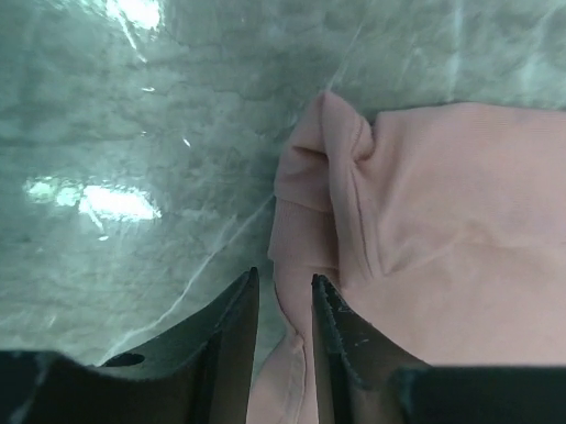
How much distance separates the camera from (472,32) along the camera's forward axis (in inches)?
6.08

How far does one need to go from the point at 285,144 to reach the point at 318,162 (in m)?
0.014

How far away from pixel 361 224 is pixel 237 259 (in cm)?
5.1

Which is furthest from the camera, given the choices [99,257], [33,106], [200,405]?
[99,257]

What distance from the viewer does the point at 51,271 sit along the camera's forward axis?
0.163 meters

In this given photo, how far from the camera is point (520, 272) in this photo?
19.1 centimetres

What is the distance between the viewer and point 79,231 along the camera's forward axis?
6.24 inches

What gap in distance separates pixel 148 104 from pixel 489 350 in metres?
0.191

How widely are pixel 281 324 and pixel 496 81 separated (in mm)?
131

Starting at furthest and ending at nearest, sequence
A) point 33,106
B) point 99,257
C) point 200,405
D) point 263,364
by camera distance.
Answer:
point 263,364 > point 99,257 > point 33,106 > point 200,405

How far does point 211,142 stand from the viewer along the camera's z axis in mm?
155

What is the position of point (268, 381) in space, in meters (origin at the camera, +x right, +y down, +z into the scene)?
(-0.007, 0.081, 0.201)

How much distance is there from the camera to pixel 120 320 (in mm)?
174

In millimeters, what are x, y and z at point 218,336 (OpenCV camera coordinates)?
(-13, 26, 89)

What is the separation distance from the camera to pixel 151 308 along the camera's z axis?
0.174 meters

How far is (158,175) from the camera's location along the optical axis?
6.13 inches

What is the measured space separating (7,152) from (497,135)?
6.97 inches

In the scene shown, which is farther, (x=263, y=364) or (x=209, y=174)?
(x=263, y=364)

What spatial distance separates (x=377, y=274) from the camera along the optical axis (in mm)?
174

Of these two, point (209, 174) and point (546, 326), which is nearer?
point (209, 174)

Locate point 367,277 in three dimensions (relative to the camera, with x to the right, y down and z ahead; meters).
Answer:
(0.035, 0.027, 0.174)

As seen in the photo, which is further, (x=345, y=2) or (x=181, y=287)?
(x=181, y=287)

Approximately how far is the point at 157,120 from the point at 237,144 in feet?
0.093
